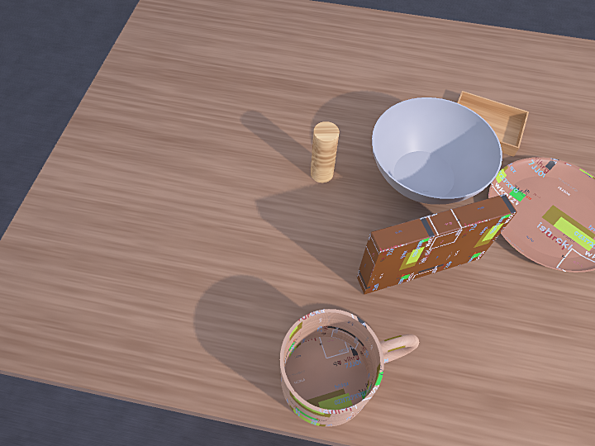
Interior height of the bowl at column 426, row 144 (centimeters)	5.1 centimeters
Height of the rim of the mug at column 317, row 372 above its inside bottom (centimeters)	6.3 centimeters
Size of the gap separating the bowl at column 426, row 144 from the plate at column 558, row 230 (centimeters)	2.2 centimeters
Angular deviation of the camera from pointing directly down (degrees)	30°
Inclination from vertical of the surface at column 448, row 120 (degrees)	28°
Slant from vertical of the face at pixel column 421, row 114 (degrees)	26°
